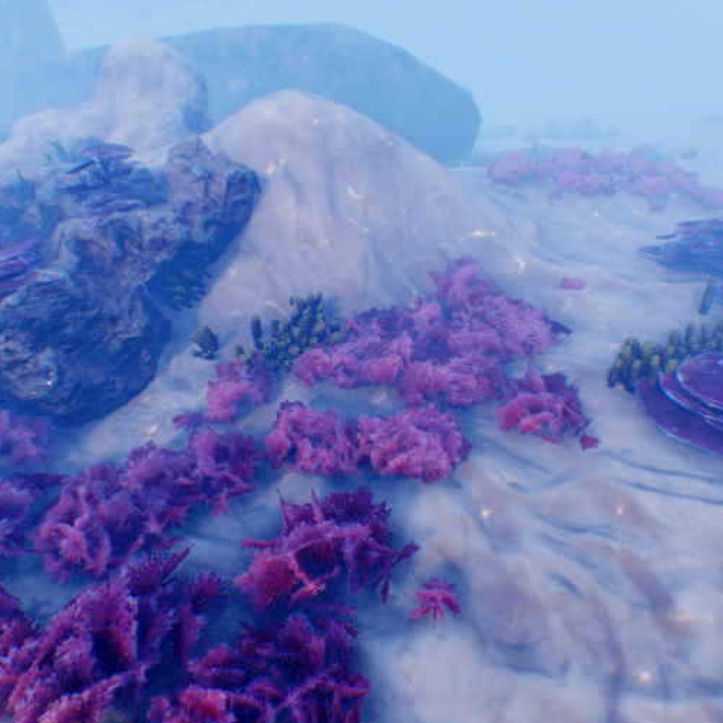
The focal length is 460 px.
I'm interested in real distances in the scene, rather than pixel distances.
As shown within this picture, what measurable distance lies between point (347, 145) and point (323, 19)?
66.3 meters

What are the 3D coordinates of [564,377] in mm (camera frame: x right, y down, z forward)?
(3113, 232, 7326)

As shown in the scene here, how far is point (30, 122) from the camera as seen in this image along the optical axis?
14.8m

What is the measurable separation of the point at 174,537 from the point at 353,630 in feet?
6.49

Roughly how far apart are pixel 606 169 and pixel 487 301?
9.46 metres

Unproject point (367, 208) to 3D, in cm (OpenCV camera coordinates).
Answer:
(10, -305, 899)

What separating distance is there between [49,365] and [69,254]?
5.83 ft

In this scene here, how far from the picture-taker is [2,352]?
5.83 m

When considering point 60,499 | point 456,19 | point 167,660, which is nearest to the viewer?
point 167,660

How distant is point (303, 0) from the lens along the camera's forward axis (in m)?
46.7

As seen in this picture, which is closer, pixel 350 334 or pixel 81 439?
pixel 81 439

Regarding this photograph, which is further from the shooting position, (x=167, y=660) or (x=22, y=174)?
(x=22, y=174)

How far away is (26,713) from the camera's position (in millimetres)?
2774

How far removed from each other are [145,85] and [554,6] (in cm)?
8111

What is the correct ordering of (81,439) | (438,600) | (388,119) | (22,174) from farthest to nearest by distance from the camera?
(388,119), (22,174), (81,439), (438,600)

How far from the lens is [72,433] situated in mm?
6530

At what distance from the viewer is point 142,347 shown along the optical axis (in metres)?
7.28

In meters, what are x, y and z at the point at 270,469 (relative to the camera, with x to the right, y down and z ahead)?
(-1.16, 1.34, 5.76)

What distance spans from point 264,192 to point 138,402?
178 inches

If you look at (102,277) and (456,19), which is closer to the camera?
(102,277)

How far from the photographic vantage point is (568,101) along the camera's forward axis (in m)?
69.4

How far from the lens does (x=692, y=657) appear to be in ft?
12.8

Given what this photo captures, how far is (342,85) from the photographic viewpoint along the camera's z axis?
17.6 m
